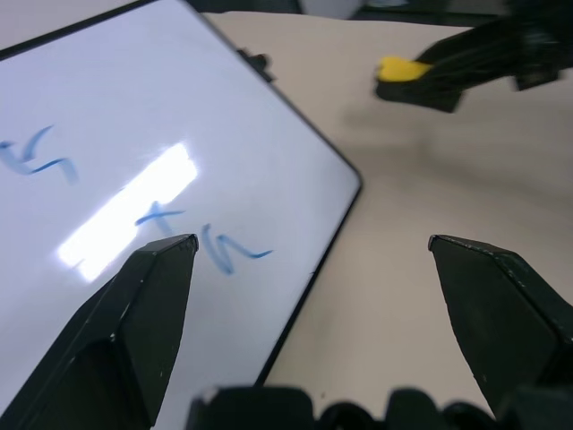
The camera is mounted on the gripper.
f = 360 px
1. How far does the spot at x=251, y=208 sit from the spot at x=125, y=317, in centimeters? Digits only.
16.0
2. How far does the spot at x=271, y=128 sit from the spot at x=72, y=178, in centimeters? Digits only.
13.0
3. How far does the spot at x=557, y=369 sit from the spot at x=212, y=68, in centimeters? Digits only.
24.3
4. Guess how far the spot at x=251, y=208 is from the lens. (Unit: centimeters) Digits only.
21.9
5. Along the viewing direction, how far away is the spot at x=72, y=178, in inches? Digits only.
6.8
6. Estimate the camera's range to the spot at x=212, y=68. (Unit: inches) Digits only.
9.5
